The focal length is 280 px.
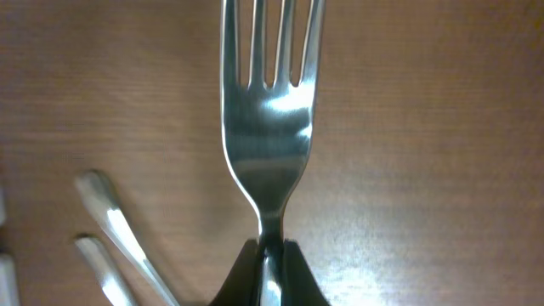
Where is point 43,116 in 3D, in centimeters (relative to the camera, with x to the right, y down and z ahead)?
(-14.9, -2.3, 18.1)

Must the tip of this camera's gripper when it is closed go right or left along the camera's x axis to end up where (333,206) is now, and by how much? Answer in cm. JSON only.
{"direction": "right", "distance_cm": 4.6}

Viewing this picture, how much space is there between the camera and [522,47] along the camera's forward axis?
17.9 centimetres

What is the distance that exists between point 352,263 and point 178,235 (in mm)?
128

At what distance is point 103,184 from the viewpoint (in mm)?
189

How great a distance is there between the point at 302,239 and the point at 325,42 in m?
0.136

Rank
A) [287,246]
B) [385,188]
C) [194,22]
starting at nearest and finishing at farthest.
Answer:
[287,246] < [194,22] < [385,188]

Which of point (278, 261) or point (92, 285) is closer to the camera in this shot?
point (278, 261)

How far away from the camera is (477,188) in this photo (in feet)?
0.640

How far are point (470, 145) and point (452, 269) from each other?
0.095 meters

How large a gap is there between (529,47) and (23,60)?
327 millimetres

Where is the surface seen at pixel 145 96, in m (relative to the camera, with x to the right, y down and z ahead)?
(-0.081, -0.036, 0.180)

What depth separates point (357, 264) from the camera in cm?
20.3

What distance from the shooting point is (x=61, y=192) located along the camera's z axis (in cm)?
19.0

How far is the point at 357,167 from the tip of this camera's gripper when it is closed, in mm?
116

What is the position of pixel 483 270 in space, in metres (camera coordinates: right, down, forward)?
(0.162, 0.090, 0.206)

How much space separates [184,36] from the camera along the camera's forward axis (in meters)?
0.174

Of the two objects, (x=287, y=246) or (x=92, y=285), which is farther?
(x=92, y=285)

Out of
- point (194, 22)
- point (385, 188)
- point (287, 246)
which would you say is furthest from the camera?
point (385, 188)

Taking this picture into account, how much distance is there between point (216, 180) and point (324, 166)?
75mm

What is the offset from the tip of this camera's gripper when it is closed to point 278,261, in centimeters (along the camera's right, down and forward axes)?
(0.3, 0.4, 0.2)

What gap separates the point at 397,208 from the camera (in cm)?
19.6

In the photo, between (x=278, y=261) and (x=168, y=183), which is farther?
(x=168, y=183)

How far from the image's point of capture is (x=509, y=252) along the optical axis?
0.204 meters

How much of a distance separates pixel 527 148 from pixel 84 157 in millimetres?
306

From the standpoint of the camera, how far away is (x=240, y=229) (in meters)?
0.197

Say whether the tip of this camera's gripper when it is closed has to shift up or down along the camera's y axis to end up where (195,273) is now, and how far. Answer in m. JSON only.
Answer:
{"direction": "down", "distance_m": 0.054}
